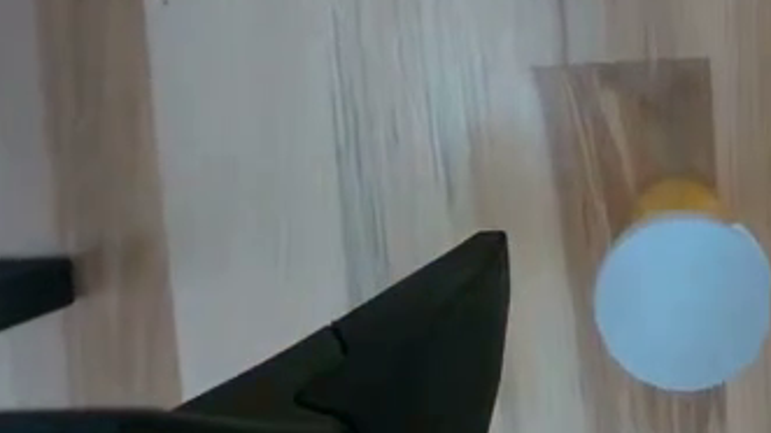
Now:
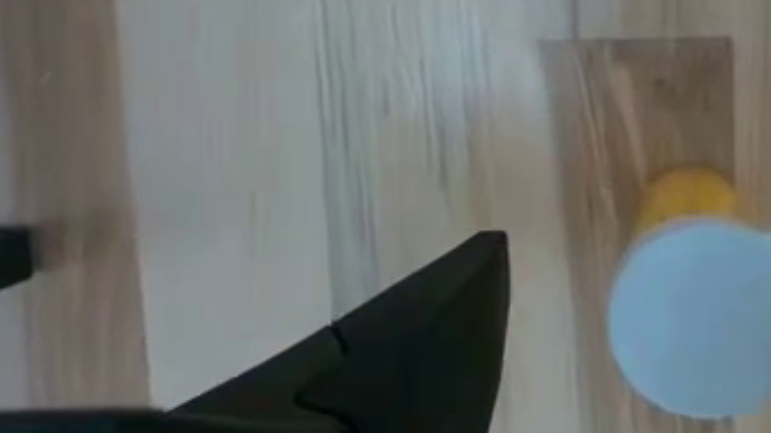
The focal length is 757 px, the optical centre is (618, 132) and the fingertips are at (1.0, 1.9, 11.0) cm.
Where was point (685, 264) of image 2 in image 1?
[663, 255]
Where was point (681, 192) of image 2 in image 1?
[667, 199]
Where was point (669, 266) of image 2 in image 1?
[648, 257]
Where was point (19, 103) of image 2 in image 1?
[61, 142]
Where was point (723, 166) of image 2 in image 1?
[706, 175]
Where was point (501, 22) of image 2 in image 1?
[498, 52]
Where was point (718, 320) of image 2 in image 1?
[693, 300]
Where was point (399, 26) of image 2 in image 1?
[405, 60]
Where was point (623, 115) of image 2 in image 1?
[612, 132]
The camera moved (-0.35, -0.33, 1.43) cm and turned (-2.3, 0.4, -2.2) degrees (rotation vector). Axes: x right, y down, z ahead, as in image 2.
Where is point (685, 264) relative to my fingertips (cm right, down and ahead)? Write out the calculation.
In image 1: (663, 255)
Lens distortion: small
Without the rotation = (663, 255) rotated by (2.3, -0.4, 2.2) degrees = (653, 225)
Shift in y = 225 − 264 = -39 px
Pixels from centre = 225 − 132 = 93 px
Depth = (focal length × move down − pixels from centre × move ahead) ÷ shift = (757 × (-0.33) − 93 × 1.43) ÷ (-39) = (-249.81 − 132.99) ÷ (-39) = -382.8 ÷ (-39) = 9.8 cm
Right of the camera = (x − centre x) × depth ÷ focal length = (685 − 618) × 9.8 ÷ 757 = 0.9 cm
Down from the camera = (y − centre y) × depth ÷ focal length = (264 − 132) × 9.8 ÷ 757 = 1.7 cm
Offset = (right, down, depth) − fingertips = (0.9, 1.7, 9.8) − (1.0, 1.9, 11.0) = (-0.1, -0.2, -1.2) cm
Between the fingers? yes
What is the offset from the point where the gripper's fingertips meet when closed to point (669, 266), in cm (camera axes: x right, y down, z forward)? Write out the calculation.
In image 1: (648, 257)
Lens distortion: small
Without the rotation = (648, 257) rotated by (2.3, -0.4, 2.2) degrees = (638, 227)
Shift in y = 227 − 266 = -39 px
Pixels from centre = 227 − 132 = 95 px
Depth = (focal length × move down − pixels from centre × move ahead) ÷ shift = (757 × (-0.33) − 95 × 1.43) ÷ (-39) = (-249.81 − 135.85) ÷ (-39) = -385.66 ÷ (-39) = 9.9 cm
Right of the camera = (x − centre x) × depth ÷ focal length = (669 − 618) × 9.9 ÷ 757 = 0.7 cm
Down from the camera = (y − centre y) × depth ÷ focal length = (266 − 132) × 9.9 ÷ 757 = 1.8 cm
Offset = (right, down, depth) − fingertips = (0.7, 1.8, 9.9) − (1.0, 1.9, 11.0) = (-0.3, -0.1, -1.1) cm
Between the fingers? yes
